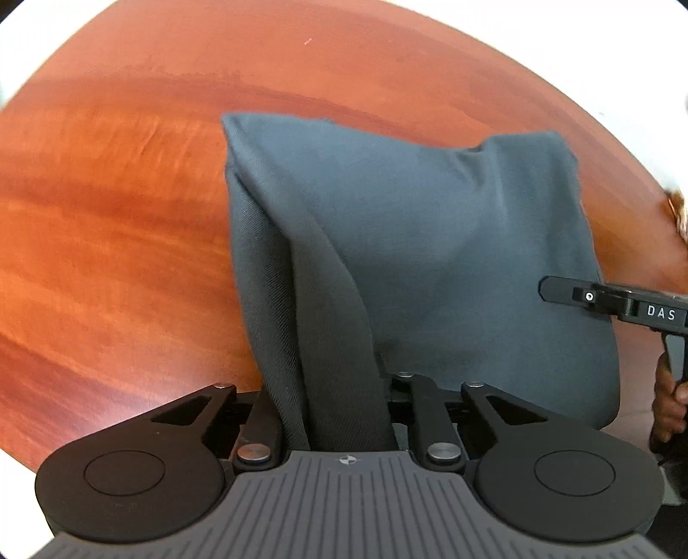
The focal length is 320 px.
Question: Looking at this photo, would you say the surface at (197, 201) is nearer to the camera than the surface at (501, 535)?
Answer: No.

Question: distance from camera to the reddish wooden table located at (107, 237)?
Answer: 15.0 centimeters.

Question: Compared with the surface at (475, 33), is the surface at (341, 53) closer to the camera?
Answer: Yes.

